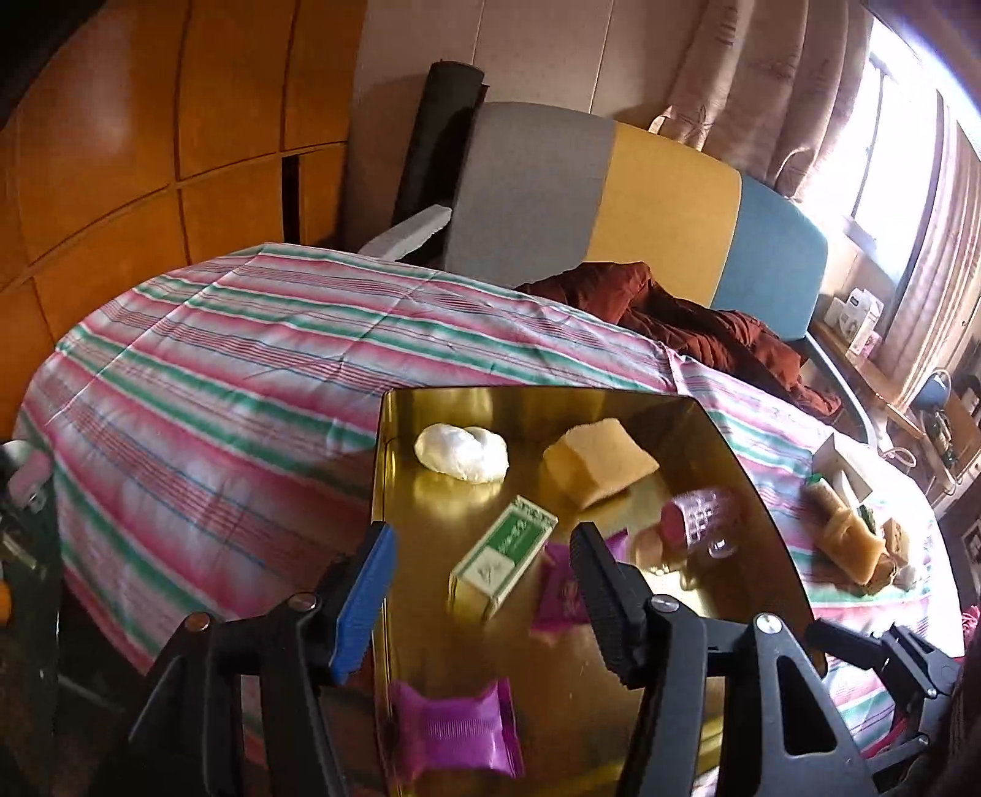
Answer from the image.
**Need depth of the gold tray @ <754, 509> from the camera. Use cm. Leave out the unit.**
23.2

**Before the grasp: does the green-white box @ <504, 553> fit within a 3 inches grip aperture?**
Yes

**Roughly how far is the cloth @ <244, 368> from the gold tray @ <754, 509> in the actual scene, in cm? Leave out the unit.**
48.2

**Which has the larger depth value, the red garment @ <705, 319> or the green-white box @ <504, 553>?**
red garment

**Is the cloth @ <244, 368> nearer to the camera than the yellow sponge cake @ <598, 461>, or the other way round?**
yellow sponge cake

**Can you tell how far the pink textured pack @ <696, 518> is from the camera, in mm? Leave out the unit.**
236

